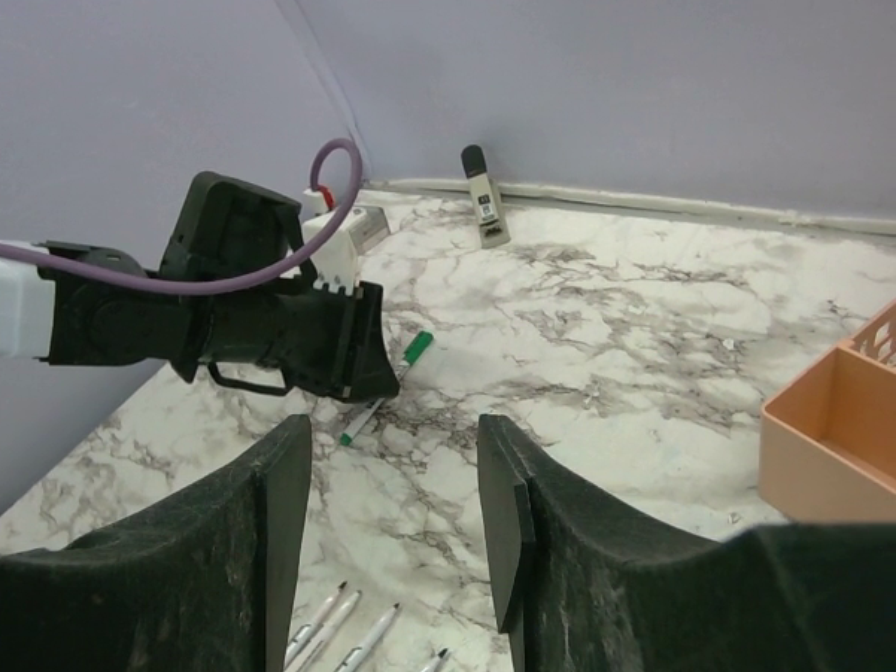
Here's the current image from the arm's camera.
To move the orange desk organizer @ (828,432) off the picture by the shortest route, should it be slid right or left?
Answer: right
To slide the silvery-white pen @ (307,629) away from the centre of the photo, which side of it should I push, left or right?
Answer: right
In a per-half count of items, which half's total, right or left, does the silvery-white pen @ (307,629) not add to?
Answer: right
